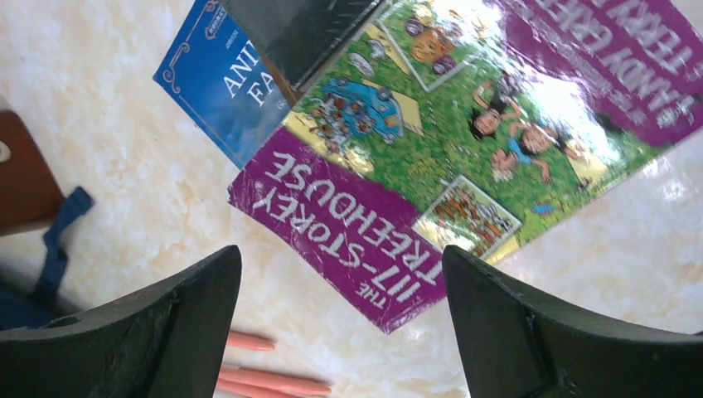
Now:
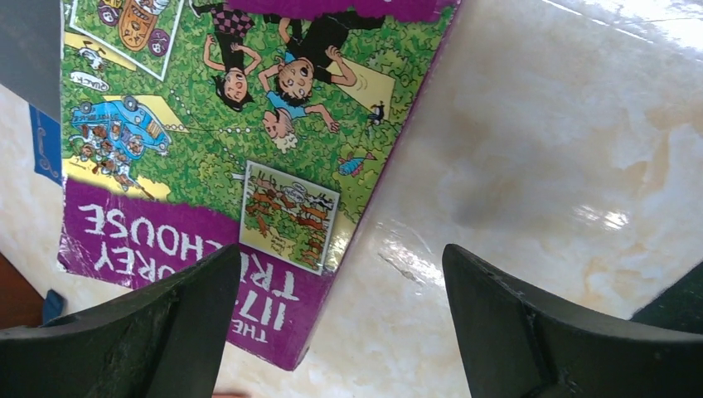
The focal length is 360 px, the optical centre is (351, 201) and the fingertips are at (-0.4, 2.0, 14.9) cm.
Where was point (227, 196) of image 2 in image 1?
[424, 192]
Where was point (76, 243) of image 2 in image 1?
[249, 180]
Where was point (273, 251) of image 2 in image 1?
[437, 244]
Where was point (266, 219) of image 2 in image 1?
[448, 219]
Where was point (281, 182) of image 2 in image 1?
[479, 199]
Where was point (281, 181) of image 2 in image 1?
[479, 198]
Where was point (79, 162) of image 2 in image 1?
[303, 118]
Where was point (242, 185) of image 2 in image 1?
[443, 189]
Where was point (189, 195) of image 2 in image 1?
[389, 179]
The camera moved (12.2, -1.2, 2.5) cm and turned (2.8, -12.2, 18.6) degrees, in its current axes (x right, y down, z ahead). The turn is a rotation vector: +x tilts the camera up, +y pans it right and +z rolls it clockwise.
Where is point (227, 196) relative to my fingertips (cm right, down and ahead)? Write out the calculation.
In image 1: (424, 192)
Lens distortion: small
With the camera's turn undone = (424, 192) rotated by (-2.8, 12.2, -18.6) degrees = (503, 172)
Parallax in x = 503 - 227 = 276 px
Pixels from centre = 503 - 351 = 152 px
Depth = (focal length * move right - pixels from centre * move ahead) / parallax = (360 * 12.2 - 152 * 2.5) / 276 = (4392 - 380) / 276 = 4012 / 276 = 14.5 cm
Right of the camera = (x - centre x) * depth / focal length = (227 - 351) * 14.5 / 360 = -5.0 cm
Down from the camera = (y - centre y) * depth / focal length = (196 - 201) * 14.5 / 360 = -0.2 cm
Offset = (right, down, depth) - fingertips = (-5.0, -0.2, 14.5) - (-0.4, 2.0, 14.9) = (-4.6, -2.2, -0.4) cm
Between the fingers? maybe
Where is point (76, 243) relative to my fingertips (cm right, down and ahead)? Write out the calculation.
In image 1: (249, 180)
Lens distortion: small
With the camera's turn undone = (249, 180) rotated by (-2.8, 12.2, -18.6) degrees = (328, 218)
Parallax in x = 328 - 76 = 252 px
Pixels from centre = 328 - 351 = -23 px
Depth = (focal length * move right - pixels from centre * move ahead) / parallax = (360 * 12.2 - (-23) * 2.5) / 252 = (4392 - (-57.5)) / 252 = 4449.5 / 252 = 17.7 cm
Right of the camera ≈ -13.8 cm
Down from the camera ≈ 2.1 cm
Offset = (right, down, depth) - fingertips = (-13.8, 2.1, 17.7) - (-0.4, 2.0, 14.9) = (-13.4, 0.1, 2.8) cm
Between the fingers? no
